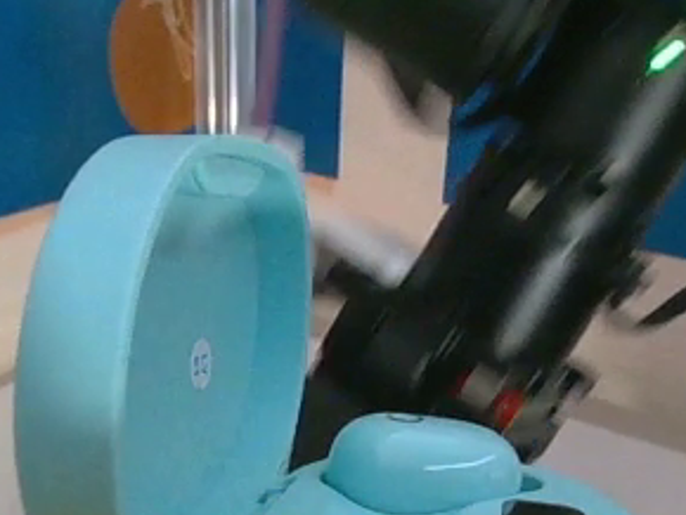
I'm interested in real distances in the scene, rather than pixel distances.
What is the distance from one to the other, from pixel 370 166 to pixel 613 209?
61.1 cm

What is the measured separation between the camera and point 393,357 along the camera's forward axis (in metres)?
0.249

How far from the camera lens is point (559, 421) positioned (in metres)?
0.291

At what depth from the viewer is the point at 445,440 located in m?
0.088

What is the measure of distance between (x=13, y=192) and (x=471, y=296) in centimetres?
57.1

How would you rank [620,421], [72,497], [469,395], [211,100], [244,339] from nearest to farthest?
[72,497], [244,339], [469,395], [620,421], [211,100]

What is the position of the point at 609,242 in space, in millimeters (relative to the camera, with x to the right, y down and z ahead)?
(76, -4, 260)

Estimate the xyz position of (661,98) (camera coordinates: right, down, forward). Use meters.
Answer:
(0.088, -0.044, 0.251)

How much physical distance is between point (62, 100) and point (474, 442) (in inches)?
28.99

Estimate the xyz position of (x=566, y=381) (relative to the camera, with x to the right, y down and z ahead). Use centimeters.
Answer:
(7.2, 4.0, 29.2)

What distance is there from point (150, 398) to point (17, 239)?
0.721 m

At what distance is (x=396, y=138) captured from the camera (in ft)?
2.746

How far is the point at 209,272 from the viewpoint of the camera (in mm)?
97

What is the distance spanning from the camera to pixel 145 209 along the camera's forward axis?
6.7 centimetres

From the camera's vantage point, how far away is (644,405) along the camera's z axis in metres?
0.768

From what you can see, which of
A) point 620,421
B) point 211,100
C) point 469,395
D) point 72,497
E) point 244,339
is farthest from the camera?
point 211,100

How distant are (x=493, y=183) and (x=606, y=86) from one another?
0.042 m

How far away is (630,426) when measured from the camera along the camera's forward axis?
772 mm

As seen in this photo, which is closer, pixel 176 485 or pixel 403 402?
pixel 176 485

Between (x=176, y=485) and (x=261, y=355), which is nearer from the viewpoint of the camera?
(x=176, y=485)

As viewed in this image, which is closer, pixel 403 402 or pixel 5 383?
pixel 403 402

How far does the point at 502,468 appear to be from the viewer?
88 millimetres

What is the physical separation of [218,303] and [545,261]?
0.172 meters
